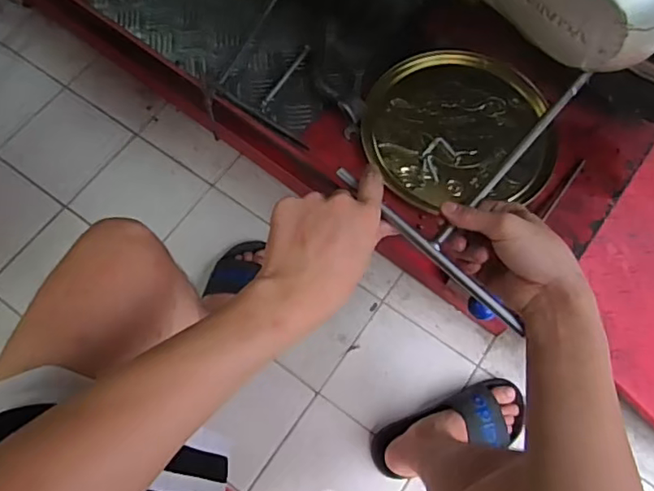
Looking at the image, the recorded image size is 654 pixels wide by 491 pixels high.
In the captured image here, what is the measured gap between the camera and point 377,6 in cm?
88.1

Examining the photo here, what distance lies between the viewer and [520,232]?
1.402ft

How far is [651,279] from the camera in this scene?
2.955ft

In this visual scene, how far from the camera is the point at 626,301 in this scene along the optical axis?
89.3 centimetres

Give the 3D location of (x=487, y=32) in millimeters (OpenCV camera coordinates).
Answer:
(226, -298, 790)

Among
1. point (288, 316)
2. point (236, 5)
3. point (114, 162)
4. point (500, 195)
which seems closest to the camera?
point (288, 316)

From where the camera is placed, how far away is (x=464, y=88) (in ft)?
2.613

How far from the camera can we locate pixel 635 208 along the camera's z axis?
0.907 meters

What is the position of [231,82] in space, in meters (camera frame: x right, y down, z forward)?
(-0.133, -0.228, 0.788)

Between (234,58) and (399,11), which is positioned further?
(399,11)

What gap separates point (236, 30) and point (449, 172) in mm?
381

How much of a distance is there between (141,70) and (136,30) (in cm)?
36.5

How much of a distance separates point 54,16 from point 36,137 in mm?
295

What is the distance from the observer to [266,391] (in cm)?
93.9

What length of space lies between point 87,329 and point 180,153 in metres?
0.733

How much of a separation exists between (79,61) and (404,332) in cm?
88.0

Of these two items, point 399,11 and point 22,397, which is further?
point 399,11

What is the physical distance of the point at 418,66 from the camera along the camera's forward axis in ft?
2.646

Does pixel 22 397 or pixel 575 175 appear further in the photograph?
pixel 575 175

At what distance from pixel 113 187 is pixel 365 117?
0.575 m

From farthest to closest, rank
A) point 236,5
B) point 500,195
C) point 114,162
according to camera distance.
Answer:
point 114,162 > point 236,5 > point 500,195

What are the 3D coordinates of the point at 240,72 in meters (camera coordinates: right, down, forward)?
(-0.122, -0.243, 0.792)

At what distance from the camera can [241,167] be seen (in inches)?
43.99
